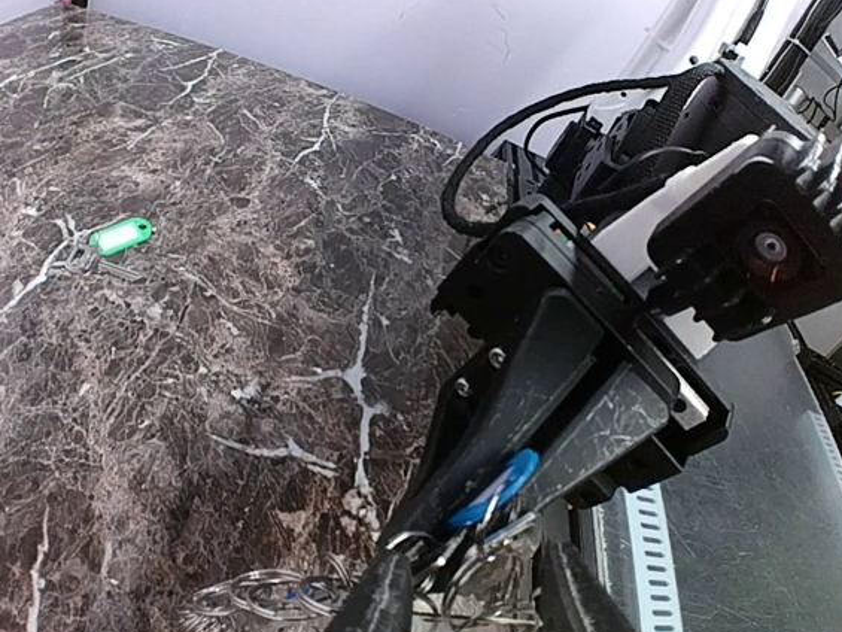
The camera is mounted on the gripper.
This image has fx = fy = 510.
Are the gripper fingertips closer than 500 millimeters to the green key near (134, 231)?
Yes.

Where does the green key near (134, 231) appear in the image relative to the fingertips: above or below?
Above.

